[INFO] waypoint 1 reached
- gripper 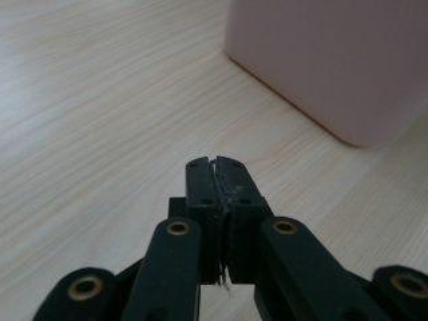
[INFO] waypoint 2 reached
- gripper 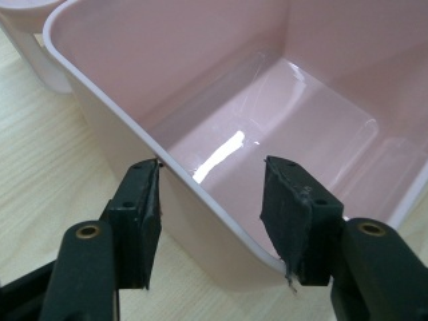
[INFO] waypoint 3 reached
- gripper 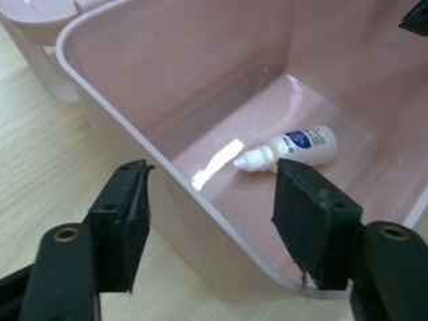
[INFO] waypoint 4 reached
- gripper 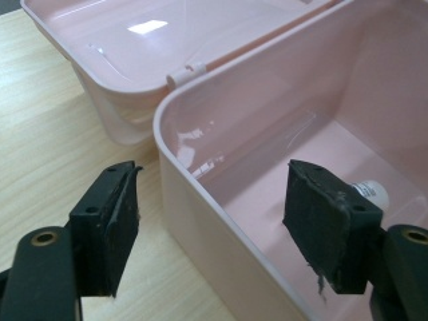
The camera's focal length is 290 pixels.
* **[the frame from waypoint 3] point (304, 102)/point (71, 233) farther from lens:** point (304, 102)
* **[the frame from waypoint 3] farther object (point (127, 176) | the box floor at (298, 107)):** box floor at (298, 107)
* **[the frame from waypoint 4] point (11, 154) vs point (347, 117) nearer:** point (11, 154)
